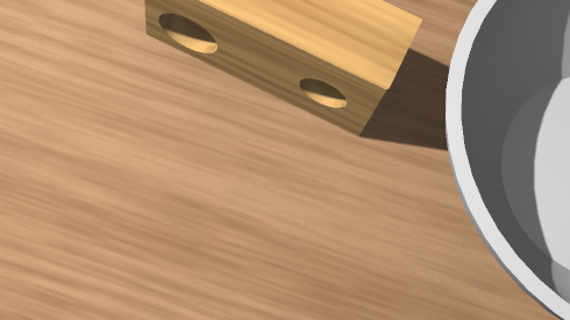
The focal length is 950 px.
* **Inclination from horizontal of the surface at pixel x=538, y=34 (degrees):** 56
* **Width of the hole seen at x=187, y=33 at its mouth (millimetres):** 21
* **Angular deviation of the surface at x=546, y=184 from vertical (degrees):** 90
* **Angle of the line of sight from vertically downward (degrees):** 19
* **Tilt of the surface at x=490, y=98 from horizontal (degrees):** 55
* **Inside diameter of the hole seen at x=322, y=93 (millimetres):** 16
